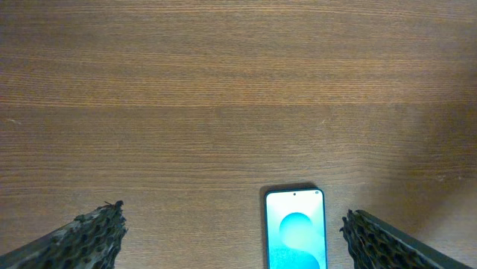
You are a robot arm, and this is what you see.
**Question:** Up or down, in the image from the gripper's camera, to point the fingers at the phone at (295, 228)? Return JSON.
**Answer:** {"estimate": "down"}

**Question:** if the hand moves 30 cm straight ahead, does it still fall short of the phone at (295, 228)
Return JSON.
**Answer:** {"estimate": false}

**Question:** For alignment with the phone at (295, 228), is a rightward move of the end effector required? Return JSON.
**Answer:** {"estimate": true}

